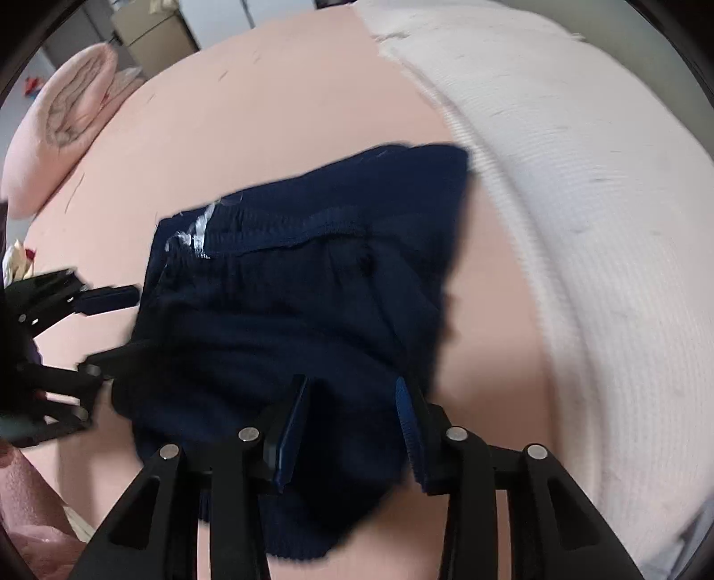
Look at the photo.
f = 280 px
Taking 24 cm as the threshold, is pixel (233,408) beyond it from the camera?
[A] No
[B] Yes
A
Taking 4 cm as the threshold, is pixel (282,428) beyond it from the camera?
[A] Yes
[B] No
A
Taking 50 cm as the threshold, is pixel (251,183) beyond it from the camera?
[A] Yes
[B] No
B
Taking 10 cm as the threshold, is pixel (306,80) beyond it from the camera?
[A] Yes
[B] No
A
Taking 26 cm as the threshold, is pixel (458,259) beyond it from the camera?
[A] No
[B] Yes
A
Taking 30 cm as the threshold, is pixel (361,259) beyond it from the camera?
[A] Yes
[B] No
B
